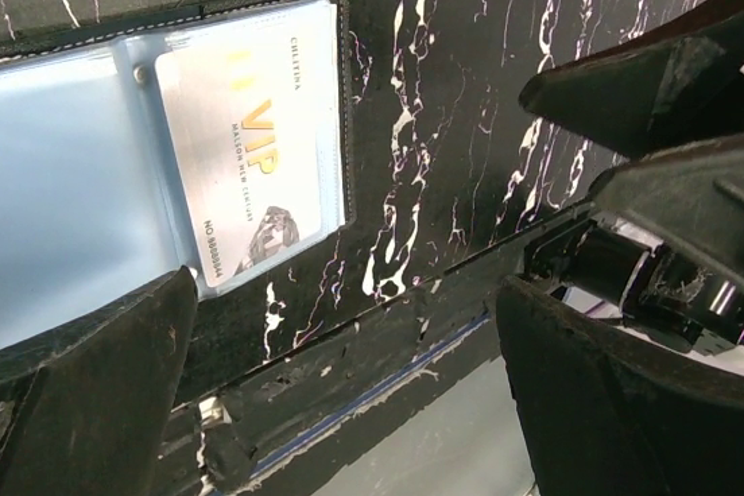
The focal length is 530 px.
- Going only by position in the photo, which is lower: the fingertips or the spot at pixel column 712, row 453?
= the spot at pixel column 712, row 453
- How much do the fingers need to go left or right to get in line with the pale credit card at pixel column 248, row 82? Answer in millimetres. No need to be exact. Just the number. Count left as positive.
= +31
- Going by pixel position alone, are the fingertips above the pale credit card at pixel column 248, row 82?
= no
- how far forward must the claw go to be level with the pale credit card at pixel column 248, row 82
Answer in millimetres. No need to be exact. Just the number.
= 59
